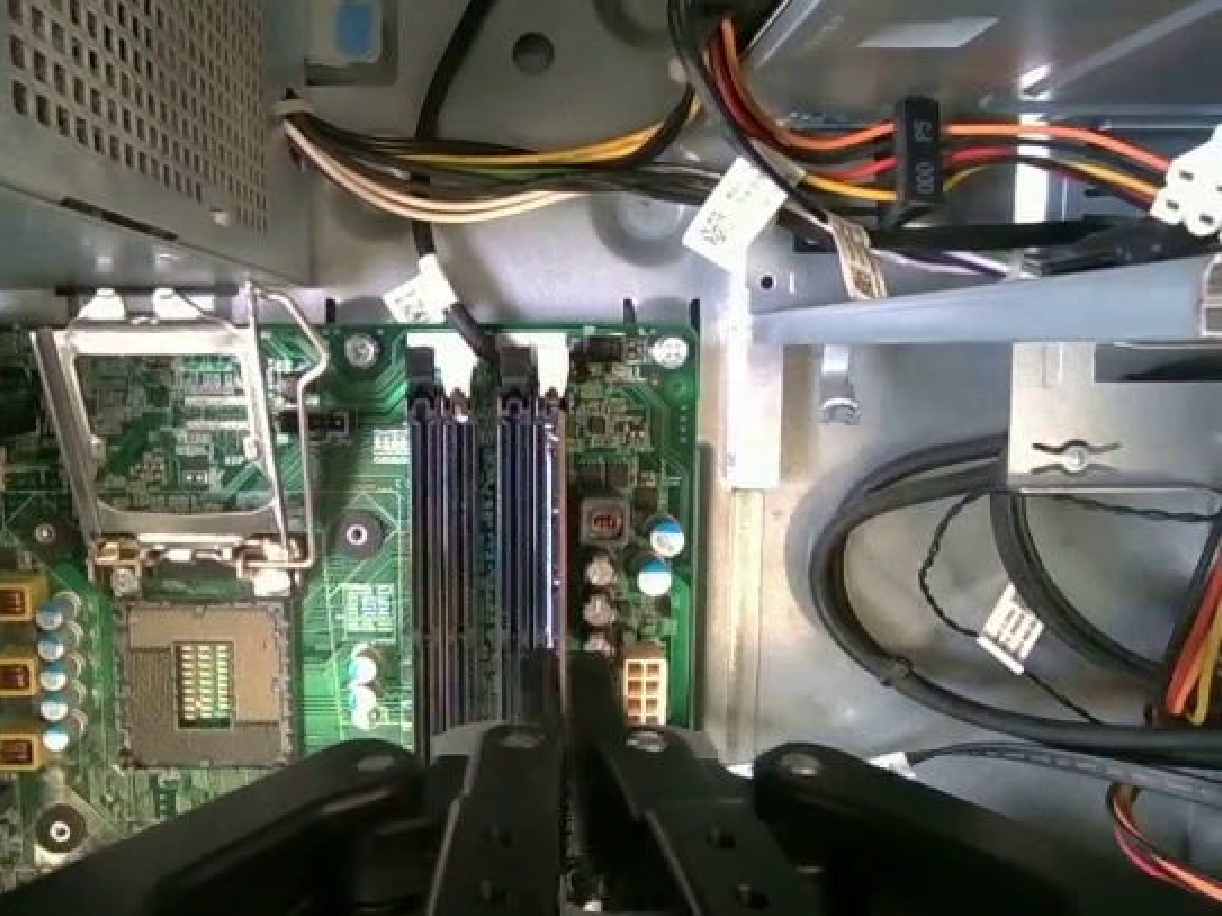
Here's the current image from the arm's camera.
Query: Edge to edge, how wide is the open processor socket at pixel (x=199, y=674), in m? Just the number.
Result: 0.038
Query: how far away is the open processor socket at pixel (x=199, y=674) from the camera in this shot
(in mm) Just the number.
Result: 215
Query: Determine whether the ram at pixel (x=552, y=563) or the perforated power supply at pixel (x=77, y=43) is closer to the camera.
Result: perforated power supply
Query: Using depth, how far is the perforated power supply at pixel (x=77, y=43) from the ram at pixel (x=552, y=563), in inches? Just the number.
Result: 5.4
